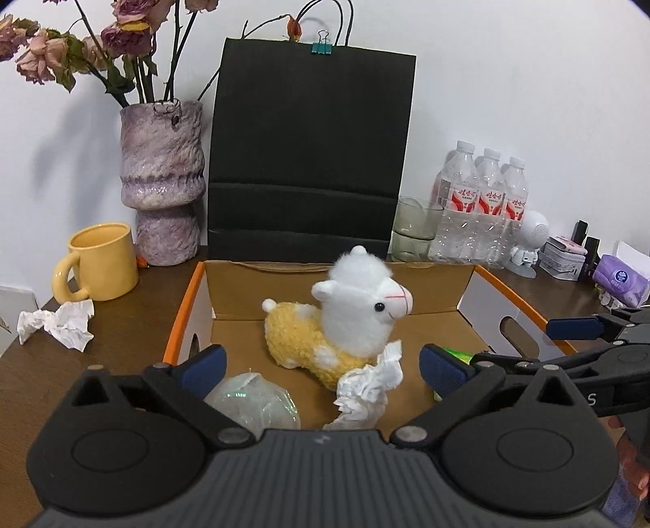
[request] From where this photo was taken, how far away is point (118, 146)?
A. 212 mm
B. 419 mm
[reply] B.
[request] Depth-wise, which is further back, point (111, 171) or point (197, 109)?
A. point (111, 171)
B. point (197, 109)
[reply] A.
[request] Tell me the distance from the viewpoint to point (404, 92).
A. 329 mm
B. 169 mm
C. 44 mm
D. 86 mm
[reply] A.
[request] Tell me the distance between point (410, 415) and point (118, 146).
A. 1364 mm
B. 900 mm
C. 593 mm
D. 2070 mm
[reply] C.
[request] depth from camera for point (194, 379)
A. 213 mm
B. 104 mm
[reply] B.
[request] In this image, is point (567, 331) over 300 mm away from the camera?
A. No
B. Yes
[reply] A.
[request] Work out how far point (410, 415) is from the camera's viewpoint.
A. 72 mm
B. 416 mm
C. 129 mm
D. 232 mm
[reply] D.
